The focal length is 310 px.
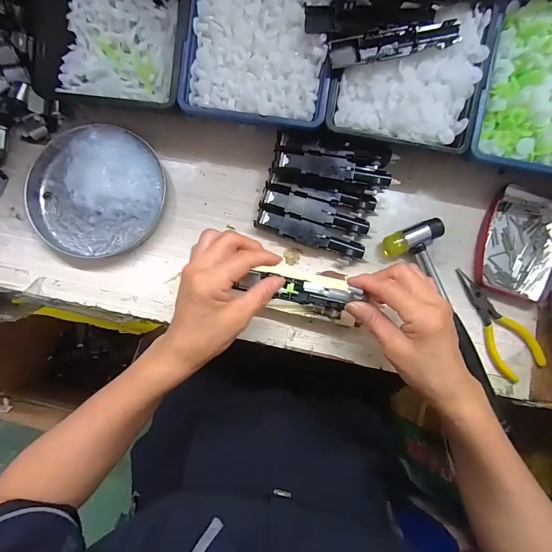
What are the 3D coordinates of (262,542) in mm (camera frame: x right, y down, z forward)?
(-9, 181, 210)

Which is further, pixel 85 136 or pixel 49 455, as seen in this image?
pixel 85 136

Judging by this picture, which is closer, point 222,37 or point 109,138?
point 222,37

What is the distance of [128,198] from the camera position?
329 mm

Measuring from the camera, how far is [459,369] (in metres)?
0.233

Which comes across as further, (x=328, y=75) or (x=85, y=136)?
(x=85, y=136)

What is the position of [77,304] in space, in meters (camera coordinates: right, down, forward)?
(-0.218, 0.032, 0.338)

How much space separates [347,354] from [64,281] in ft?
1.036

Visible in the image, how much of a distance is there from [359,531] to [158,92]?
1.476 ft

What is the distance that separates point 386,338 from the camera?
0.244 metres

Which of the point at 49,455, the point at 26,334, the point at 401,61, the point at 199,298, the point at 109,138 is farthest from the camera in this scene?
the point at 26,334

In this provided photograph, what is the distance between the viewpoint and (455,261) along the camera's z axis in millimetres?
343

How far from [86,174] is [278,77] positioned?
222mm

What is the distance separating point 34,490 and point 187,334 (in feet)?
0.586

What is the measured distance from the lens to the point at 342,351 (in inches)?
13.09

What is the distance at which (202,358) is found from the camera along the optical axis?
24.1 cm

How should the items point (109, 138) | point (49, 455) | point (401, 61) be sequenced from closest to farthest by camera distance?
point (49, 455), point (401, 61), point (109, 138)

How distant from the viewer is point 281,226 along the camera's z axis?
12.88 inches

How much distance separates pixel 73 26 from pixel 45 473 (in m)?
0.423

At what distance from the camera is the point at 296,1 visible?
0.947 ft

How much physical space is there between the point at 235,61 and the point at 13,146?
26.8cm

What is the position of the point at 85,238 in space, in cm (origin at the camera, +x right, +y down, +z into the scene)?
(-21.2, -4.1, 34.3)

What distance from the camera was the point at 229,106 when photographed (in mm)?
306
